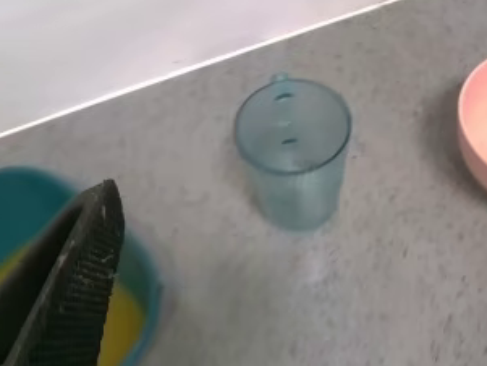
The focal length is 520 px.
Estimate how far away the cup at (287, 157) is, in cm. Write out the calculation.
Real span ≈ 12.0 cm
Edge pixels: (276, 224), (300, 80)
Apparent span = √((300 − 276)² + (224 − 80)²) = 146 px
Distance from the camera = focal length × real span / apparent span = 520 × 12.0 / 146 = 42.7 cm
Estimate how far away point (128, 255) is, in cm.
39.3
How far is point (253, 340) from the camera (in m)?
0.416
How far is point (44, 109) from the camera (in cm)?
53.2
